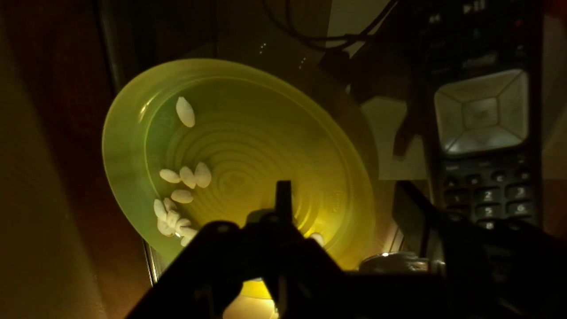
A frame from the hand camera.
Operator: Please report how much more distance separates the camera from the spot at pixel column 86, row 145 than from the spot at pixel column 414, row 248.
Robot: ~5 inches
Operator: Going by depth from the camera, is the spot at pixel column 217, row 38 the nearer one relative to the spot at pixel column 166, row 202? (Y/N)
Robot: Y
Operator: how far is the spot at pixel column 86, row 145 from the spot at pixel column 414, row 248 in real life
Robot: ~10 inches
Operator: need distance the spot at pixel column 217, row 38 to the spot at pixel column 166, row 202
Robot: ~5 inches
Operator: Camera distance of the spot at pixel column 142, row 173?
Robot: ~9 inches
